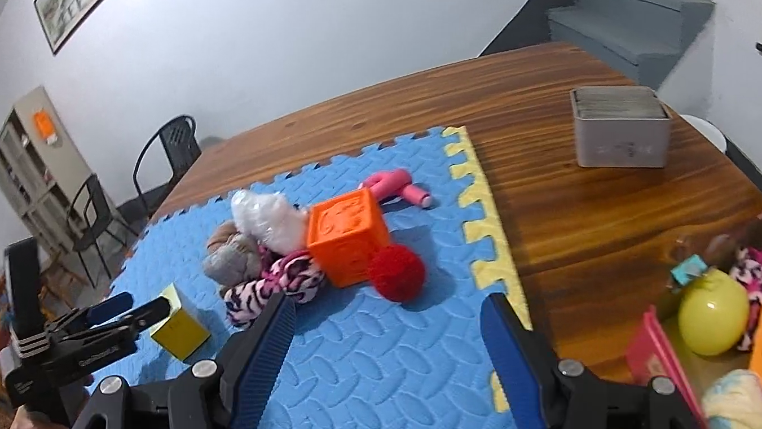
range to the orange block at (348,230) (m): 0.256
width of the red pompom at (395,268) in scene (m): 0.041
